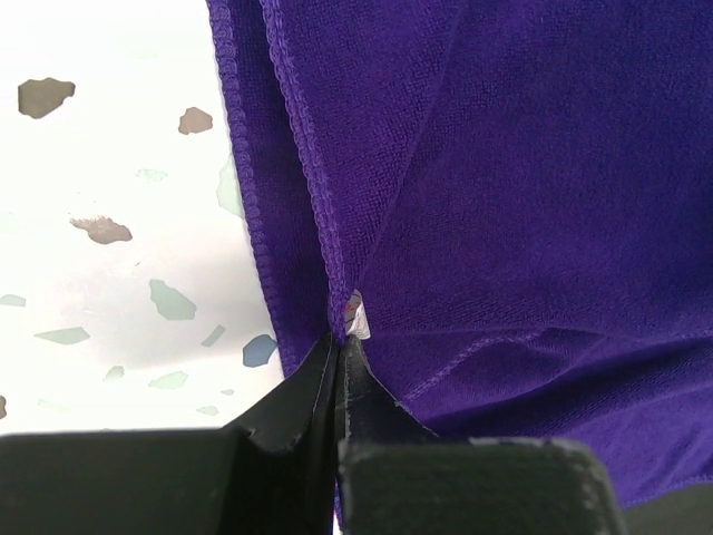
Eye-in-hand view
**Question:** depth from camera for the spot at pixel (396, 75)
**Answer:** About 0.135 metres.

**Question:** What's the depth of the spot at pixel (124, 412) in this frame?
**Answer:** About 0.163 metres.

**Question:** Find the depth of the spot at pixel (262, 182).
**Answer:** About 0.140 metres.

